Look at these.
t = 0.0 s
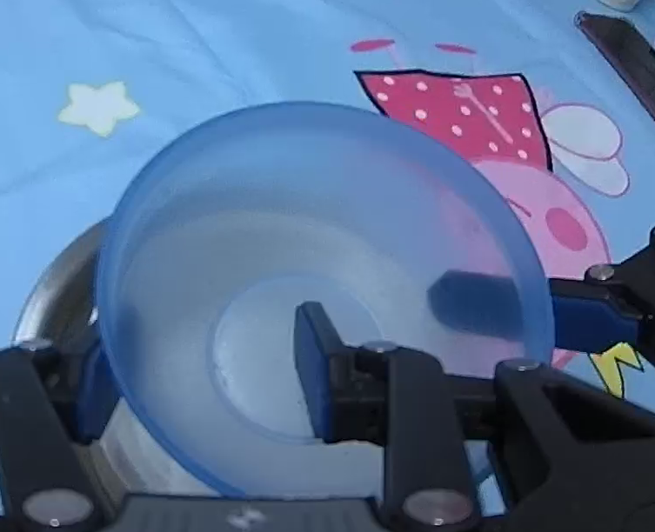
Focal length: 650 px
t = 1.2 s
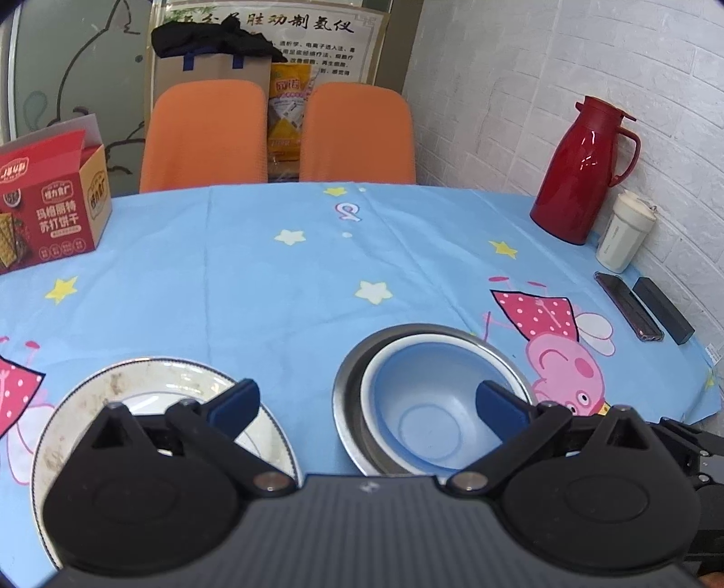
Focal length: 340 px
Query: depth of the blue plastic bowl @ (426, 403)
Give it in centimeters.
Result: 25.6 cm
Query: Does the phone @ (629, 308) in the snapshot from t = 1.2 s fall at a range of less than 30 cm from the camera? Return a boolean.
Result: false
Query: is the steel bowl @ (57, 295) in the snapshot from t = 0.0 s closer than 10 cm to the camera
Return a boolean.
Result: false
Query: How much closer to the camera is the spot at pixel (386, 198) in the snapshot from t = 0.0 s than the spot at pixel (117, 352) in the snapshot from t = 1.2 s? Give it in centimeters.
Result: 6.1 cm
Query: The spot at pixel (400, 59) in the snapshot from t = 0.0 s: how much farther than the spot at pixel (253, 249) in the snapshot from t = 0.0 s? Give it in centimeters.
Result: 22.0 cm
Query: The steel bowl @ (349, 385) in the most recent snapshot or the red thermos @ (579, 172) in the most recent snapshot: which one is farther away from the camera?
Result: the red thermos
